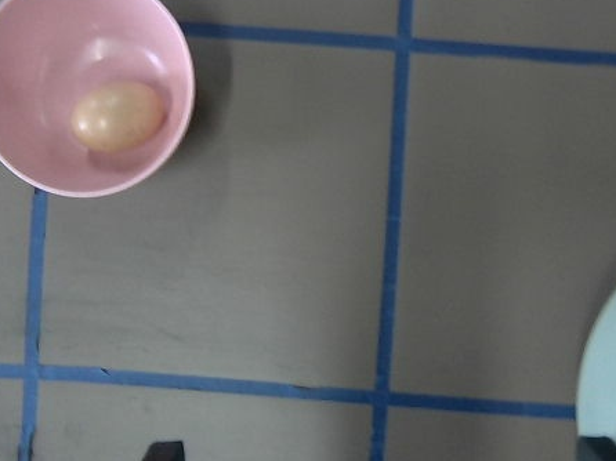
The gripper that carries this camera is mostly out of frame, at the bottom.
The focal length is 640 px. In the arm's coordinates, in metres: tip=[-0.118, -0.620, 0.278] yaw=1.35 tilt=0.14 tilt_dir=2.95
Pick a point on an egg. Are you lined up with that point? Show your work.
Egg: at (118, 115)
Where the gripper would land: (349, 319)
Offset right in the picture: about -0.143 m
Offset up in the picture: about 0.137 m
Picture right, in the arm's axes = (cos(yaw), sin(yaw)) = (cos(1.35), sin(1.35)) = (0.219, 0.976)
Picture up, in the arm's axes = (-sin(yaw), cos(yaw)) = (-0.976, 0.219)
Move = offset right * picture right + offset up * picture up = -0.143 * (0.219, 0.976) + 0.137 * (-0.976, 0.219) = (-0.165, -0.110) m
New position = tip + move = (-0.118, -0.620) + (-0.165, -0.110) = (-0.283, -0.730) m
Length of the move = sqrt((-0.165)^2 + (-0.110)^2) = 0.198 m
Lined up (within 0.02 m)? 0.198 >= 0.02, so no
